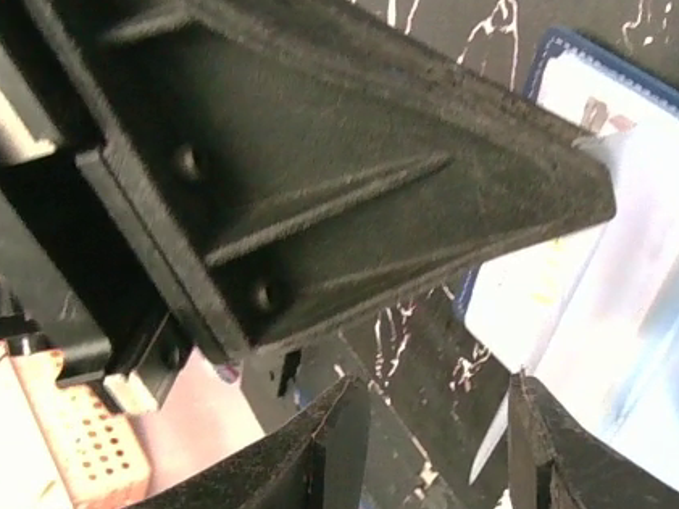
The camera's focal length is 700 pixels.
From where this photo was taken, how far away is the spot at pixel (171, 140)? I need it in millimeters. It's about 130mm away.
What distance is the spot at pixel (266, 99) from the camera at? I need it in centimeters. The depth is 12.8cm.
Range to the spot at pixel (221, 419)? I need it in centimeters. 51.9cm from the camera.
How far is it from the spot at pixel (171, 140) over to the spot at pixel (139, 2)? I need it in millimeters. Straight line: 22mm.
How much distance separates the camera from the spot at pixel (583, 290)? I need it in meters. That's 0.186m.
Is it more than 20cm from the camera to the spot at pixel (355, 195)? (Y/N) N
